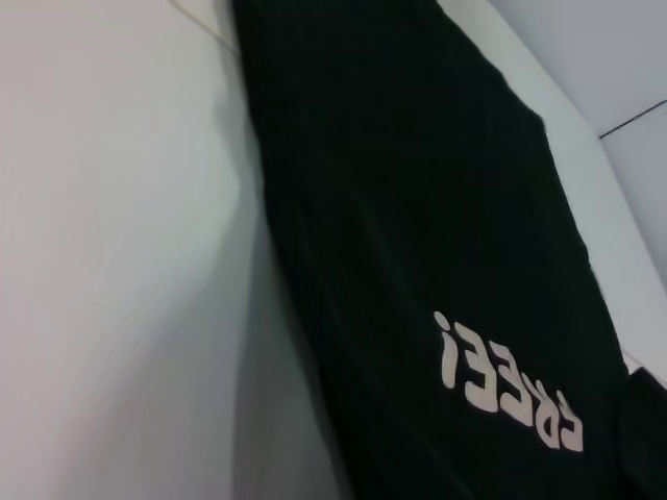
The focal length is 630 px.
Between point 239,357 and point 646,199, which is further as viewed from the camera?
point 646,199

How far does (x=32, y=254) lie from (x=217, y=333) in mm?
70

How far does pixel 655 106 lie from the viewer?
109.5cm

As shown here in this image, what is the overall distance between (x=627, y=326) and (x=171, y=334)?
63.0cm

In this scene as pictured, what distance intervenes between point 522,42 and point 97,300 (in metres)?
0.967

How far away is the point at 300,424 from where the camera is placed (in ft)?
0.810

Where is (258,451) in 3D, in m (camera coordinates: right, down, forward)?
(-0.024, 0.070, 0.225)

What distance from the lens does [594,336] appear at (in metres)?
0.579

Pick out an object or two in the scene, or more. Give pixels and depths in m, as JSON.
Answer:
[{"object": "lettering", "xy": [505, 380], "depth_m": 0.400}, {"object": "shirt", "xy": [417, 208], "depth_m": 0.417}]

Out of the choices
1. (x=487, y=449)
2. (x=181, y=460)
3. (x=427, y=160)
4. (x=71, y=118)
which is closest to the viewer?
(x=181, y=460)

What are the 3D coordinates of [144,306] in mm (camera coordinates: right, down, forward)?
(-62, 18, 216)

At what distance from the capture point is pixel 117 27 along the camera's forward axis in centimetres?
27.3

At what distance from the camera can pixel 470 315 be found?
409 mm

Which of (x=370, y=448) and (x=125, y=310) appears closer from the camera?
(x=125, y=310)

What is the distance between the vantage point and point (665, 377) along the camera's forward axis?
2.425 ft

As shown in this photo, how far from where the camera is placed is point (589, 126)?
1.134 m

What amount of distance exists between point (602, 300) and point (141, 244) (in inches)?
21.63

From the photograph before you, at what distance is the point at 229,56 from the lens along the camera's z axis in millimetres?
332
